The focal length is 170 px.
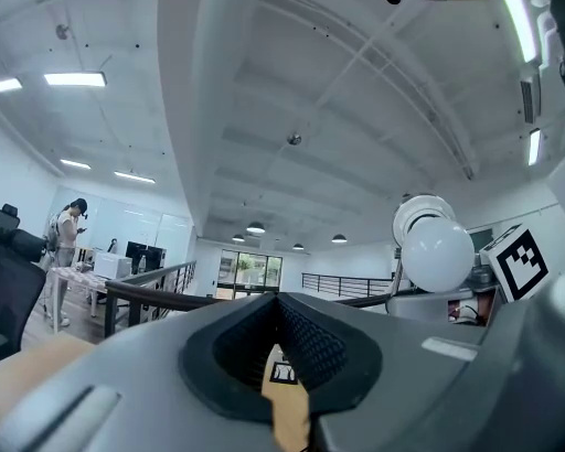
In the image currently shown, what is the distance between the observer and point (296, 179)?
4.54m

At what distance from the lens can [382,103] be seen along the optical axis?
1.98m

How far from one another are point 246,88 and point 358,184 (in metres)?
3.82

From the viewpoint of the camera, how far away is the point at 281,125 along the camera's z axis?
2.74 m

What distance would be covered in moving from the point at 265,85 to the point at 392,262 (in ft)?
20.92

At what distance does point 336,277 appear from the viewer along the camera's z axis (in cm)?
662.7

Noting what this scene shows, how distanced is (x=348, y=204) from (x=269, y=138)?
13.046 feet

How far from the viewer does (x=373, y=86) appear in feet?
5.71

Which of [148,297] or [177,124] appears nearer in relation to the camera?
[148,297]

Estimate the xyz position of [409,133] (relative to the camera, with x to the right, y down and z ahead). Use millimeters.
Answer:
(2433, -1696, 2446)

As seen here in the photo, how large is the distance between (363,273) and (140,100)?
8102 millimetres

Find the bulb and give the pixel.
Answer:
(438, 255)

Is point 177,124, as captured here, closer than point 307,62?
Yes

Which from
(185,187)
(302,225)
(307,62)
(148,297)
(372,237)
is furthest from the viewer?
(302,225)

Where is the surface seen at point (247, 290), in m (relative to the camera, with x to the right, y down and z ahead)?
(-1.627, 3.085, 7.580)

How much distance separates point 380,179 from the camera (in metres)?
4.11

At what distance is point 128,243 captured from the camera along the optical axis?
2.61 metres

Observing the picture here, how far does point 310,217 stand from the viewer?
276.36 inches
